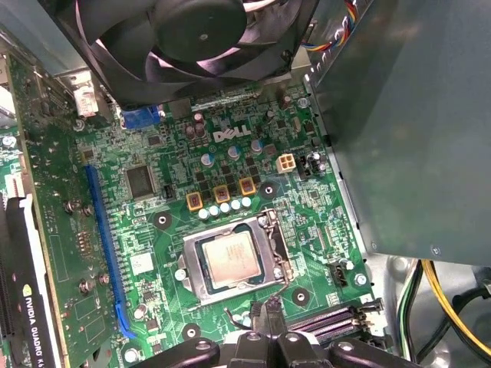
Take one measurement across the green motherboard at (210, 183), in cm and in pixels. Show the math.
True size ~ 17.9 cm
Edges: (37, 217), (329, 160)
Apparent size = sqrt((329 - 37)**2 + (217 - 160)**2) = 298 px
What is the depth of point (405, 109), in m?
0.143
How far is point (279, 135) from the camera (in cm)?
22.0
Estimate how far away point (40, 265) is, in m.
0.127
